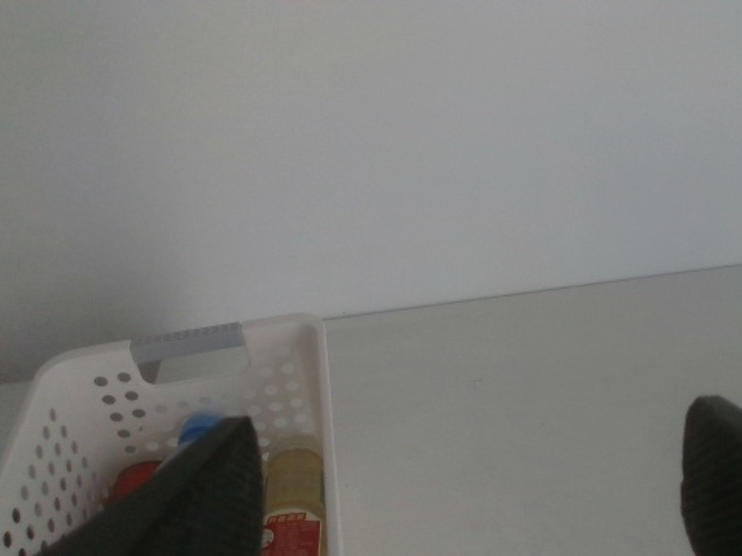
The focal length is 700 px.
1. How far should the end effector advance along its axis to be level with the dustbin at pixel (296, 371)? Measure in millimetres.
333 millimetres
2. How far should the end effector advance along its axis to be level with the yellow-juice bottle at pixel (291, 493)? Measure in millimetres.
289 millimetres
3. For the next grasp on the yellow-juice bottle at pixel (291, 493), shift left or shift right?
Left
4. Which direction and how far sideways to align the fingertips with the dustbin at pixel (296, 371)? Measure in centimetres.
Left by 11.5 centimetres
